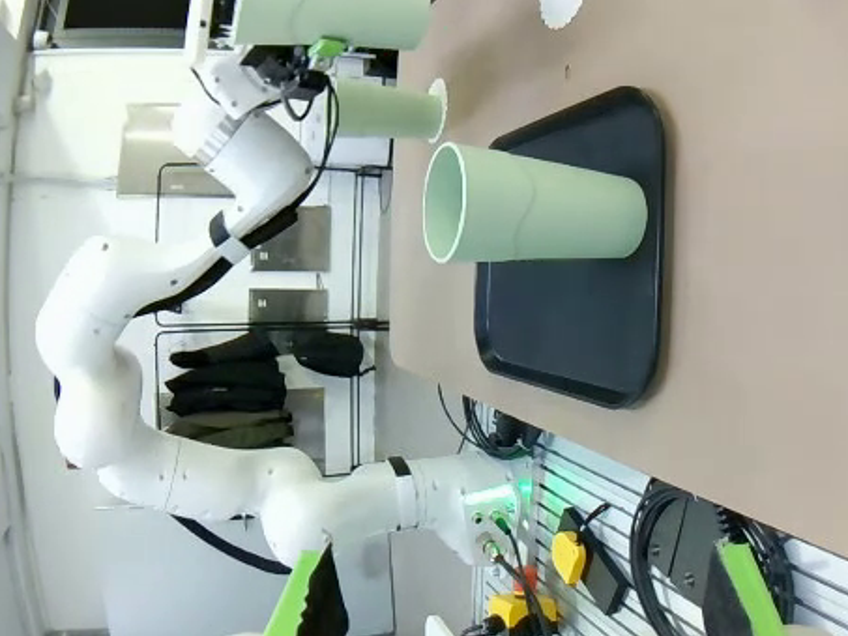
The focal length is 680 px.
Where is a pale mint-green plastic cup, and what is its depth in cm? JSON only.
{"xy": [497, 206], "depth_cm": 44.9}
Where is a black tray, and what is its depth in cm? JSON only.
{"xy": [568, 326], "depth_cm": 63.3}
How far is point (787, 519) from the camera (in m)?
0.393
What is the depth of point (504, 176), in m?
0.449
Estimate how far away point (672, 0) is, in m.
0.464
